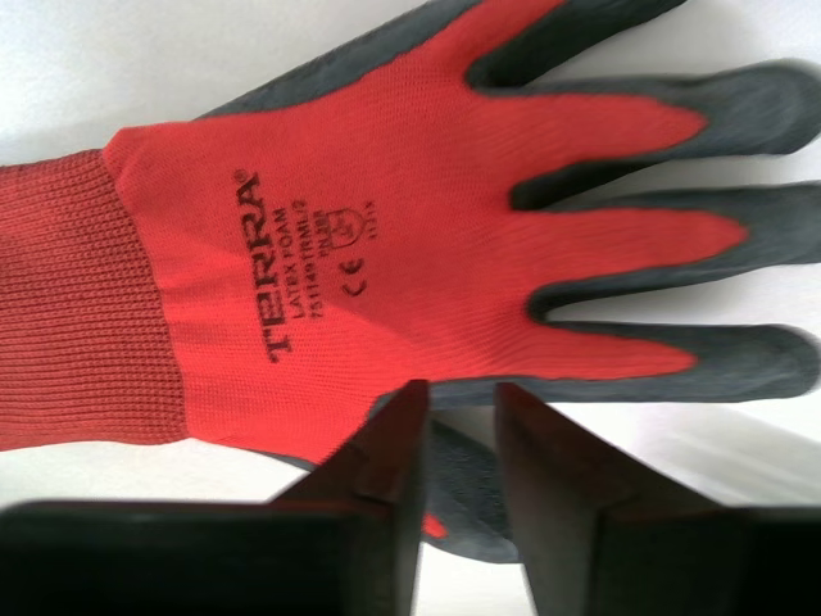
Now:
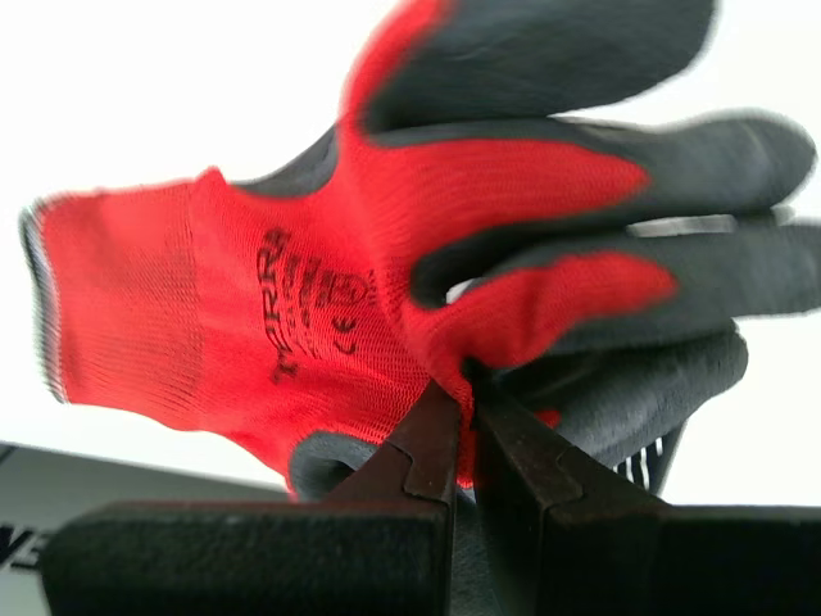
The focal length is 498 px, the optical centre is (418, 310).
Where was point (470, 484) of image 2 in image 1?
on the gripper
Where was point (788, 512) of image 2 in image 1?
on the gripper
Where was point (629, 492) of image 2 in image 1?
on the gripper
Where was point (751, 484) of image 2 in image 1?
out of view
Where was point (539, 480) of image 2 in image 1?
on the gripper
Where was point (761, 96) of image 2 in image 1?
out of view
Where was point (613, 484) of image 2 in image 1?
on the gripper
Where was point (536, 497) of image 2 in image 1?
on the gripper
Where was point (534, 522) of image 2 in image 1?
on the gripper
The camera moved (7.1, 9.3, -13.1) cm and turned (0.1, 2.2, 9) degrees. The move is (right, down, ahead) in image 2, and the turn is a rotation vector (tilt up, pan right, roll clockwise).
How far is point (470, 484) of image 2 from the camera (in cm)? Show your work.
In image 1: it moves with the camera, so can't triangulate
Depth by eye ≈ 9.3 cm
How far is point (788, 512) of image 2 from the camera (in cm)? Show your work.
In image 1: it moves with the camera, so can't triangulate
Depth by eye ≈ 3.5 cm
